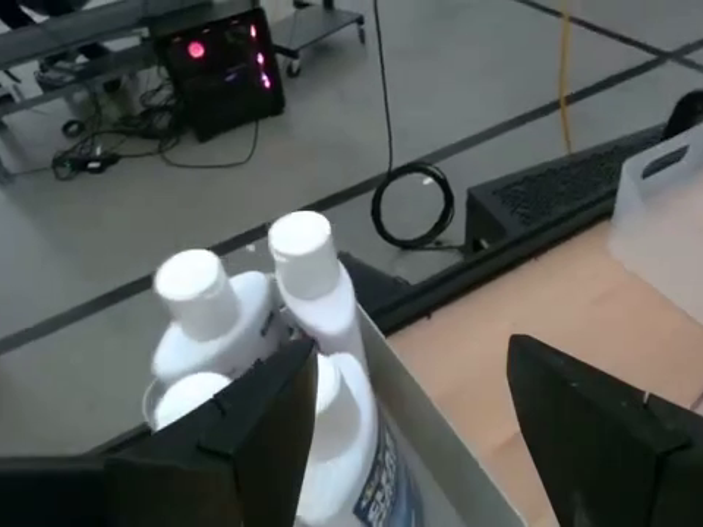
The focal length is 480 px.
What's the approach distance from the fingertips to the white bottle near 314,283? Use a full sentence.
To be level with the white bottle near 314,283, the gripper must still advance 0.094 m.

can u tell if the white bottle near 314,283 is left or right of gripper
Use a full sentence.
To center on the white bottle near 314,283, the arm must translate left.

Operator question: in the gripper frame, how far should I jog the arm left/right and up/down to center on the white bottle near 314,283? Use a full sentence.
Aligning the claw with the white bottle near 314,283 in the gripper frame takes 0.033 m left and 0.021 m down.

